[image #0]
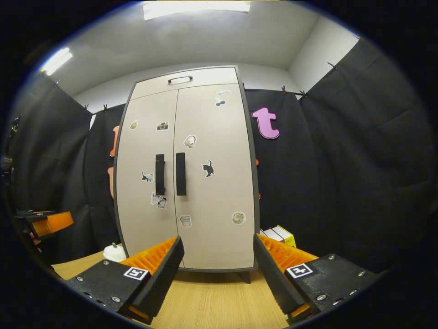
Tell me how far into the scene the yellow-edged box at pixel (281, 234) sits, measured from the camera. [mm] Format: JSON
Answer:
{"answer_mm": 508}
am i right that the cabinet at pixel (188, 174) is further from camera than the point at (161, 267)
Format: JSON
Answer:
{"answer": true}
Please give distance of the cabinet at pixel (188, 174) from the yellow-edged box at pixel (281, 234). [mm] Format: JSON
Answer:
{"answer_mm": 476}
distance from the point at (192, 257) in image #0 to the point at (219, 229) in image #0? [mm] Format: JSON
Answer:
{"answer_mm": 166}
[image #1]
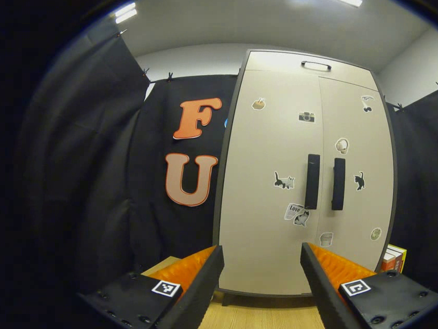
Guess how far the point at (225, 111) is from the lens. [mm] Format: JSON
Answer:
{"answer_mm": 948}
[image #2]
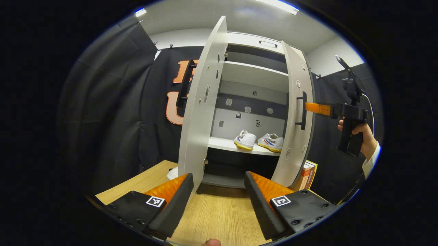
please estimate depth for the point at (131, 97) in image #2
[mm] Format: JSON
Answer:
{"answer_mm": 656}
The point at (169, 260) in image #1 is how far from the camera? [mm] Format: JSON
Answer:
{"answer_mm": 805}
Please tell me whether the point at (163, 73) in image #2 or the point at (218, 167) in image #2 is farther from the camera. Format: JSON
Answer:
{"answer": "point at (163, 73) in image #2"}
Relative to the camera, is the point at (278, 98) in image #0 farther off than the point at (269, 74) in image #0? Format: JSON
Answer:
{"answer": false}
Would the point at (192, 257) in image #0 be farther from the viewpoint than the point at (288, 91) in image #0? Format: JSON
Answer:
{"answer": false}
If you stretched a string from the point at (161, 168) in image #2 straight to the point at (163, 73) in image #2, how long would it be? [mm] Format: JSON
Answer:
{"answer_mm": 978}
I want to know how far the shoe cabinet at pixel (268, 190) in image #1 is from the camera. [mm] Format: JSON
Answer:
{"answer_mm": 381}
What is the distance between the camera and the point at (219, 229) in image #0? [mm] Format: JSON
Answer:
{"answer_mm": 444}
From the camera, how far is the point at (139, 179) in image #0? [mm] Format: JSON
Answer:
{"answer_mm": 480}
